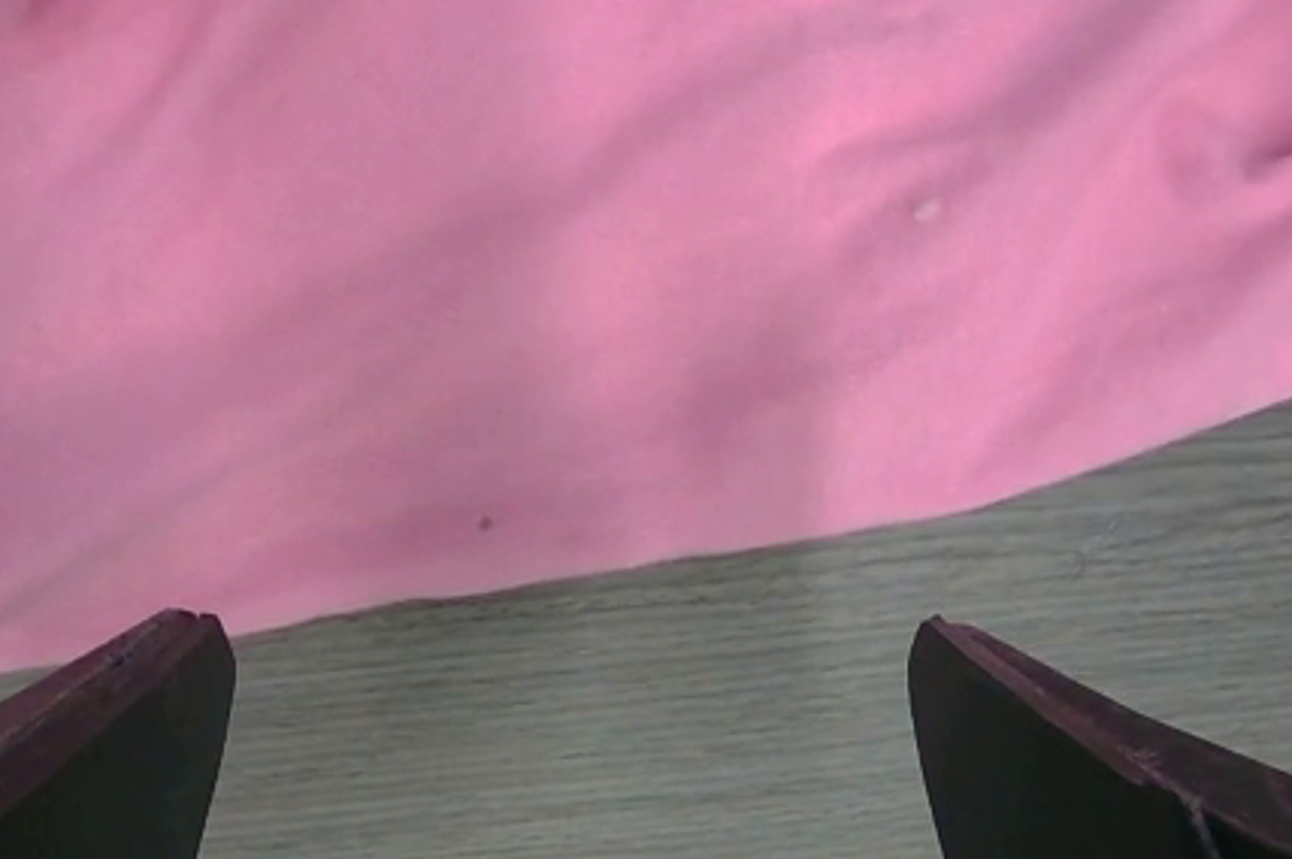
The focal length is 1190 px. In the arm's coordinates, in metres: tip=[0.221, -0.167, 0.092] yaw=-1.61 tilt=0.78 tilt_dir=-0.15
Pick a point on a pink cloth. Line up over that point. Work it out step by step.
Pink cloth: at (261, 198)
Where the gripper would land: (531, 563)
Error right in the image ≈ -0.048 m
Error up in the image ≈ 0.066 m
Image right, in the arm's axes = (cos(yaw), sin(yaw)) = (cos(-1.61), sin(-1.61)) = (-0.039, -0.999)
Image up, in the arm's axes = (-sin(yaw), cos(yaw)) = (0.999, -0.039)
Move = error right · image right + error up · image up = -0.048 · (-0.039, -0.999) + 0.066 · (0.999, -0.039) = (0.068, 0.045) m
New position = tip + move = (0.221, -0.167) + (0.068, 0.045) = (0.289, -0.122) m
Length of the move = √(0.068² + 0.045²) = 0.082 m
Lined up before moving (within 0.02 m)? 0.082 ≥ 0.02, so no
